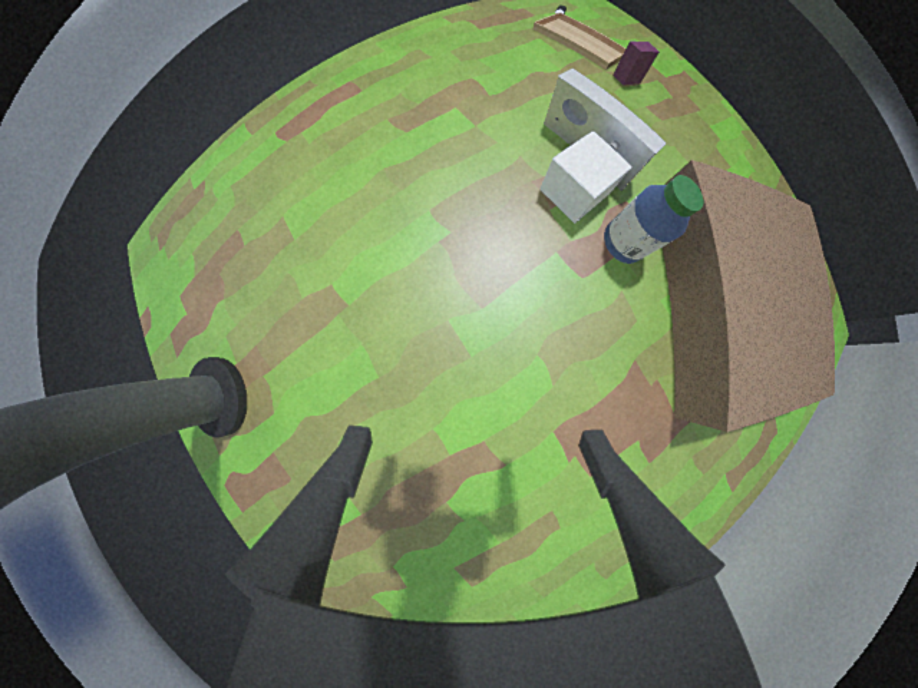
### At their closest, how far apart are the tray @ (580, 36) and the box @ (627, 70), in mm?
13

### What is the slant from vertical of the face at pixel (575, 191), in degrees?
1

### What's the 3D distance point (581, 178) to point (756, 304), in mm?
197

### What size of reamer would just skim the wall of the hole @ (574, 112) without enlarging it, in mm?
31

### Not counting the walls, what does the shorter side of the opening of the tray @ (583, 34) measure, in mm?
72

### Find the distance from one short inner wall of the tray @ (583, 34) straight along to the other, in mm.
128

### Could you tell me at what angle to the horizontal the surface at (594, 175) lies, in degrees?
0

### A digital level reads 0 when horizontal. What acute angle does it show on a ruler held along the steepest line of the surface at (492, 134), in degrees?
0

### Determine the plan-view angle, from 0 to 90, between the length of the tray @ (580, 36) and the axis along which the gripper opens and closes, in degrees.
41

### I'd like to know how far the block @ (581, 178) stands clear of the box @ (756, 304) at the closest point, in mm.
56

